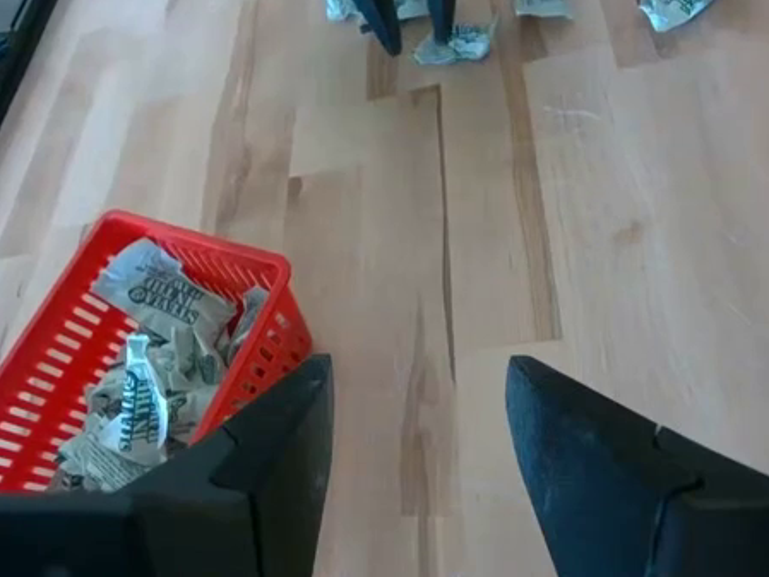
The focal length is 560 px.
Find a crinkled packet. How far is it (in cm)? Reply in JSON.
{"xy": [144, 285], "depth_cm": 24.7}
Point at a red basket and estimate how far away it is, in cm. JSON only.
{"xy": [26, 416], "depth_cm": 24.1}
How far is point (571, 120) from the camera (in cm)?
26.1
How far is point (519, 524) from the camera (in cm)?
19.2
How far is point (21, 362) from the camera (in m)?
0.234
